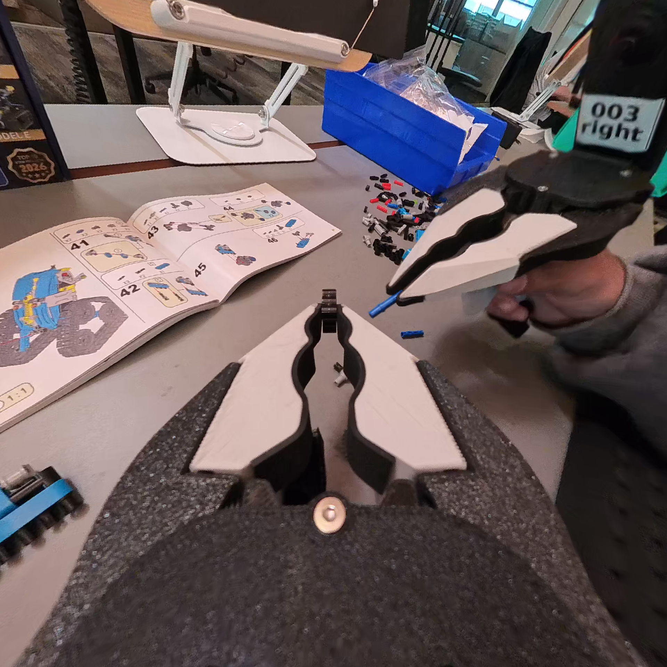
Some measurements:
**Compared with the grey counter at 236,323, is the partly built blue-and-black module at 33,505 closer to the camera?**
Yes

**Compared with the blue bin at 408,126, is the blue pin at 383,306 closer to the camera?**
Yes

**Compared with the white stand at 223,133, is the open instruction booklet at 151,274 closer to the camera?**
Yes

